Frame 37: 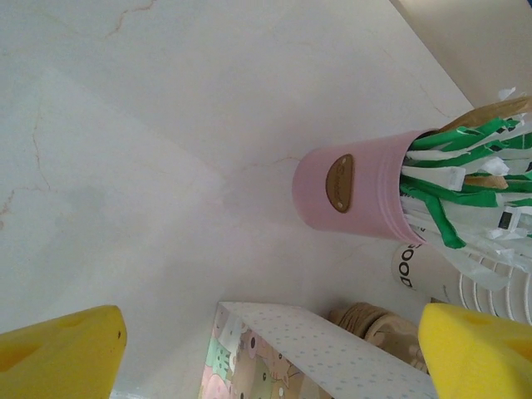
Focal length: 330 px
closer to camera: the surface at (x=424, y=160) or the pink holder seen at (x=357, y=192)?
the surface at (x=424, y=160)
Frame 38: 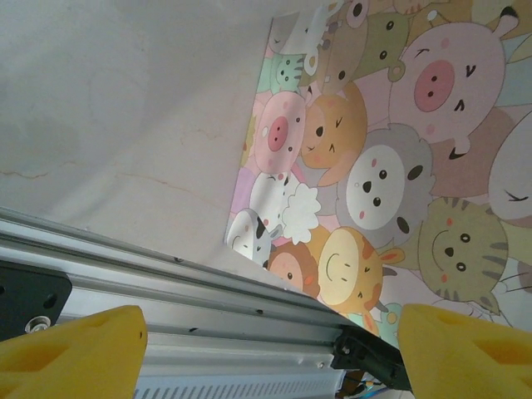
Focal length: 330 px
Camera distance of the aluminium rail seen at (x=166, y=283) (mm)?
285 mm
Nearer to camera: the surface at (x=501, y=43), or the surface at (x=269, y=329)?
the surface at (x=501, y=43)
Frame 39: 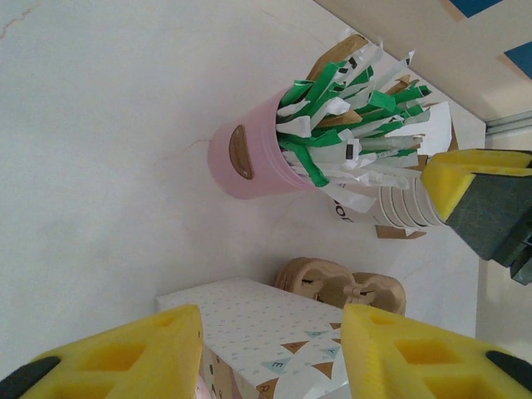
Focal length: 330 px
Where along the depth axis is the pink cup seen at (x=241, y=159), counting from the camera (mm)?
341 mm
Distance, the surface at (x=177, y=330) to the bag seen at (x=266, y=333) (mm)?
165 mm
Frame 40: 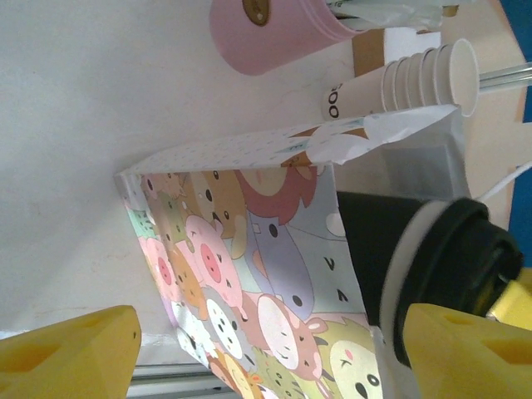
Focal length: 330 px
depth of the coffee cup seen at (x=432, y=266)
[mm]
136 mm
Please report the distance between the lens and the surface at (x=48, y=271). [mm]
282 mm
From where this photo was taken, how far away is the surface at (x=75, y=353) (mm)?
66 mm
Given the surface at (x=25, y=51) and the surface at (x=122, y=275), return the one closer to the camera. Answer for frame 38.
the surface at (x=25, y=51)
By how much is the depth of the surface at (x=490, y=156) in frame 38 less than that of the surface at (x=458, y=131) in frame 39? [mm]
596 mm
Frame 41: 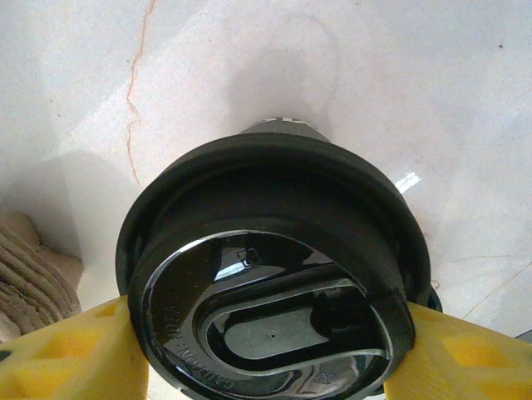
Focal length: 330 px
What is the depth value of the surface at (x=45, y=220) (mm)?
213 mm
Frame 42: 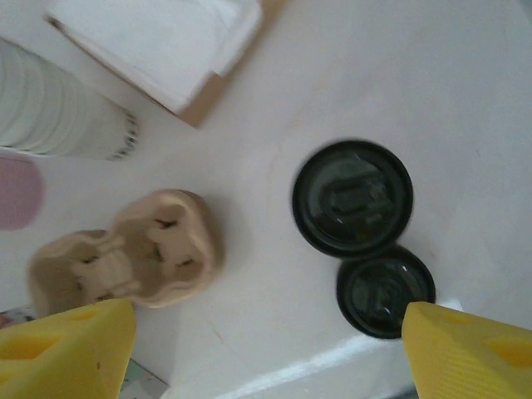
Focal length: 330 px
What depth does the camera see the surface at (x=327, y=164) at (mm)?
237 mm
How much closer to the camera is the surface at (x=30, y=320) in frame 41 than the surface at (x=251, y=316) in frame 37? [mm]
153 mm
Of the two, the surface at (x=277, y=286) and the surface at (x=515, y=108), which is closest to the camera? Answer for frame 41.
the surface at (x=277, y=286)
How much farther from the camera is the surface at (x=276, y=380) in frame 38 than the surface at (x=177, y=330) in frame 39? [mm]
357 mm
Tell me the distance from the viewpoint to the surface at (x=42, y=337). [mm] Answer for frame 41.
70 mm
